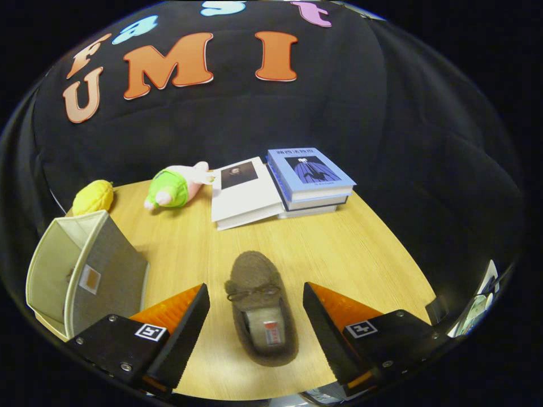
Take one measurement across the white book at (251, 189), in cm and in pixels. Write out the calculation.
True size: about 16.1 cm
Endpoints: (212, 201), (274, 183)
Apparent size = sqrt((274 - 212)^2 + (201 - 183)^2) = 65 px
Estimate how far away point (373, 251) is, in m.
0.332
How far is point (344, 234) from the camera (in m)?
0.381
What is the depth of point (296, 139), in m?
0.700
